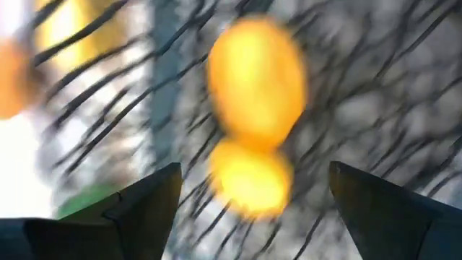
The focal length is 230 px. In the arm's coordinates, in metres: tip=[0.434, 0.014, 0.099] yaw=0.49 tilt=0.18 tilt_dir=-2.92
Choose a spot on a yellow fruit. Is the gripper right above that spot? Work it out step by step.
Yellow fruit: at (250, 172)
Going straight down, the gripper lands at: (261, 138)
Error right in the image ≈ -0.007 m
Error up in the image ≈ -0.024 m
Image right, in the arm's axes = (cos(yaw), sin(yaw)) = (cos(0.49), sin(0.49)) = (0.882, 0.471)
Image up, in the arm's axes = (-sin(yaw), cos(yaw)) = (-0.471, 0.882)
Move = error right × image right + error up × image up = -0.007 × (0.882, 0.471) + (-0.024) × (-0.471, 0.882) = (0.005, -0.024) m
New position = tip + move = (0.434, 0.014) + (0.005, -0.024) = (0.439, -0.010) m
Distance to move = √(0.005² + (-0.024)²) = 0.025 m
Lined up (within 0.02 m)? 0.025 ≥ 0.02, so no
